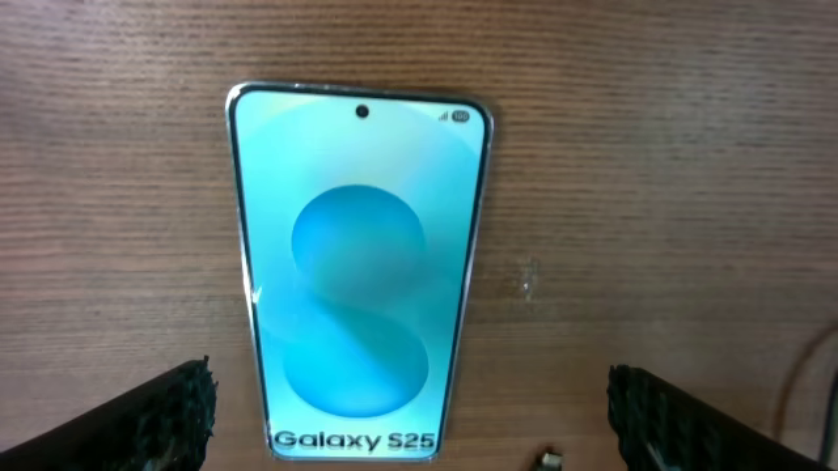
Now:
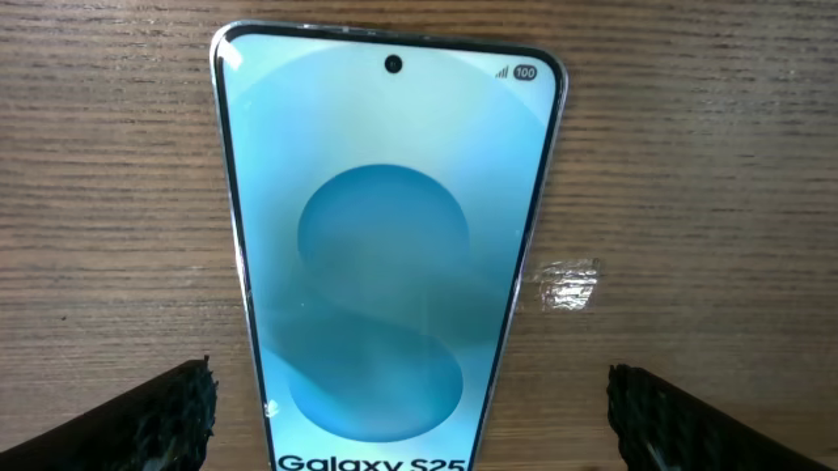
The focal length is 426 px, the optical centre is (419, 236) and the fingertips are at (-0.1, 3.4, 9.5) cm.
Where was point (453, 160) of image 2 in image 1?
[410, 181]
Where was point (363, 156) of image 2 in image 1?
[341, 179]
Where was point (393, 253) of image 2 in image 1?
[367, 256]
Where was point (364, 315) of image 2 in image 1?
[345, 309]
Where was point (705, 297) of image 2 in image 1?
[627, 290]
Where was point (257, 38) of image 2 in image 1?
[260, 95]
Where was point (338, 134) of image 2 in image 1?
[322, 163]
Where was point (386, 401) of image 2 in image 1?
[365, 381]
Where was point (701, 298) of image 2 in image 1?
[624, 291]
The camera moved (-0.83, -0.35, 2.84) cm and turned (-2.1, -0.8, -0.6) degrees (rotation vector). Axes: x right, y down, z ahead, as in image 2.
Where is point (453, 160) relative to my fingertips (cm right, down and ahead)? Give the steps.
In image 1: (410, 181)
Lens distortion: small
Corrected for the turn = (410, 181) rotated by (2.1, 0.8, 0.6) degrees = (417, 165)
Parallax in x = 417 - 453 = -36 px
Pixels from centre = 417 - 419 = -2 px
Depth = (focal length * move right - pixels from centre * move ahead) / parallax = (426 * (-0.83) - (-2) * 2.84) / (-36) = (-353.58 - (-5.68)) / (-36) = -347.9 / (-36) = 9.7 cm
Right of the camera = (x - centre x) * depth / focal length = (453 - 419) * 9.7 / 426 = 0.8 cm
Down from the camera = (y - centre y) * depth / focal length = (160 - 236) * 9.7 / 426 = -1.7 cm
From the fingertips = (right, down, depth) - fingertips = (0.8, -1.7, 9.7) - (-0.1, 3.4, 9.5) = (0.9, -5.1, 0.2) cm
Between the fingers? no
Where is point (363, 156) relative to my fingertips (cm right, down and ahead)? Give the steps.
In image 1: (341, 179)
Lens distortion: small
Corrected for the turn = (341, 179) rotated by (2.1, 0.8, 0.6) degrees = (347, 162)
Parallax in x = 347 - 363 = -16 px
Pixels from centre = 347 - 419 = -72 px
Depth = (focal length * move right - pixels from centre * move ahead) / parallax = (426 * (-0.83) - (-72) * 2.84) / (-16) = (-353.58 - (-204.48)) / (-16) = -149.1 / (-16) = 9.3 cm
Right of the camera = (x - centre x) * depth / focal length = (363 - 419) * 9.3 / 426 = -1.2 cm
Down from the camera = (y - centre y) * depth / focal length = (156 - 236) * 9.3 / 426 = -1.7 cm
From the fingertips = (right, down, depth) - fingertips = (-1.2, -1.7, 9.3) - (-0.1, 3.4, 9.5) = (-1.1, -5.1, -0.2) cm
Between the fingers? no
